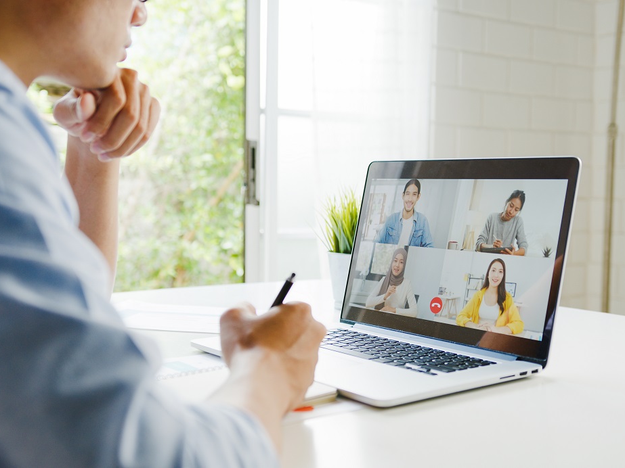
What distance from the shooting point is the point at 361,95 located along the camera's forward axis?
2.48 m

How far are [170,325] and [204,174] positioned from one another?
12.3ft

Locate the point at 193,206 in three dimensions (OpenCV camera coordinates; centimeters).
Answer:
(-83, -19, 475)

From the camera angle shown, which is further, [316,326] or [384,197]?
[384,197]

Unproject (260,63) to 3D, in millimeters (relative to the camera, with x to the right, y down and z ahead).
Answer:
(-188, -614, 2445)

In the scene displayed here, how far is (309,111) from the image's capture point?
2520 mm

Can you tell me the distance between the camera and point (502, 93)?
112 inches

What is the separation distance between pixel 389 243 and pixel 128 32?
1.63 feet

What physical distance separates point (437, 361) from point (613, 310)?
254 cm

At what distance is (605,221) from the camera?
300cm

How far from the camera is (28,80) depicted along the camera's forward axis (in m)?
0.53

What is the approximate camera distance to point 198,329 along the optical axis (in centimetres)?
103

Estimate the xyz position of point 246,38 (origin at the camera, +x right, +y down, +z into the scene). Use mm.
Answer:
(-236, -705, 2441)

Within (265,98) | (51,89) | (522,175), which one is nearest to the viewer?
(522,175)

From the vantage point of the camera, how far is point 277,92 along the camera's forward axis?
2445mm

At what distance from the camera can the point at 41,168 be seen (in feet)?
1.12

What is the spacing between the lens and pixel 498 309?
0.81 meters

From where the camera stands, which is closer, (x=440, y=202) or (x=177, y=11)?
(x=440, y=202)

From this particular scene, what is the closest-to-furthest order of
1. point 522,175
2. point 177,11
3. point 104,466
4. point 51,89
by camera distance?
point 104,466, point 522,175, point 51,89, point 177,11

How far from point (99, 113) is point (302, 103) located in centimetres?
165

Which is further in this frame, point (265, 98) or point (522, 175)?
point (265, 98)

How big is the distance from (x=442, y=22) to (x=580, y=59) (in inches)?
31.2

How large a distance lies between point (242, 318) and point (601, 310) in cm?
270
